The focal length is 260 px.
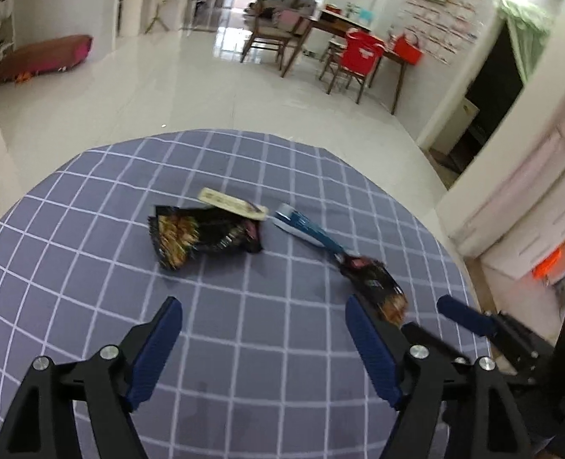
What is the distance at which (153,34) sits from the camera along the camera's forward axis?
2.603 metres

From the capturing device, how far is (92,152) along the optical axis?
20.3cm

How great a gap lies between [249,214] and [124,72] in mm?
2449

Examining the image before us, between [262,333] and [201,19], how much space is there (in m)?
4.823

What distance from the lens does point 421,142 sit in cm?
238.4

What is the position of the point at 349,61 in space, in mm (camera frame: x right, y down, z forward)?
(696, -1662, 2137)

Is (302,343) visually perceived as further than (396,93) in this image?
No

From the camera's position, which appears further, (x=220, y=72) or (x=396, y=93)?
(x=396, y=93)

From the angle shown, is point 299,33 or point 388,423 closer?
point 388,423

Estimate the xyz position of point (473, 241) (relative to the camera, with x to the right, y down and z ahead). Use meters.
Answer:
(1.320, 0.078, 1.434)

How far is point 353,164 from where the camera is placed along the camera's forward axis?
5.620 ft

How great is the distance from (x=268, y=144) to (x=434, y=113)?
2.663 metres

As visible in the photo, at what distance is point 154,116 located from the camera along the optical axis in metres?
1.392

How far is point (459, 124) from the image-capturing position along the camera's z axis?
218.7 cm

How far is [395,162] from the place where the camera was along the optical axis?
1.975 m

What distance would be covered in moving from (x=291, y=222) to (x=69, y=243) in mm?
186

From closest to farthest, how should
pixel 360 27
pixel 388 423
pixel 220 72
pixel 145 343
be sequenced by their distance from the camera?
pixel 145 343 < pixel 388 423 < pixel 220 72 < pixel 360 27

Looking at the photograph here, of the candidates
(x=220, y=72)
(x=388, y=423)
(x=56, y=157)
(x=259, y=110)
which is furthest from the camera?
(x=220, y=72)

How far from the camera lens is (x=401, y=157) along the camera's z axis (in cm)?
209.7

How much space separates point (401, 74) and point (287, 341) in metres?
3.244

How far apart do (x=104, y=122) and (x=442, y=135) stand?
3060 mm

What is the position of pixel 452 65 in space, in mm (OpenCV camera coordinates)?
(1730, -1608, 1785)

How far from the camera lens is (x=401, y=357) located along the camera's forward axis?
71mm
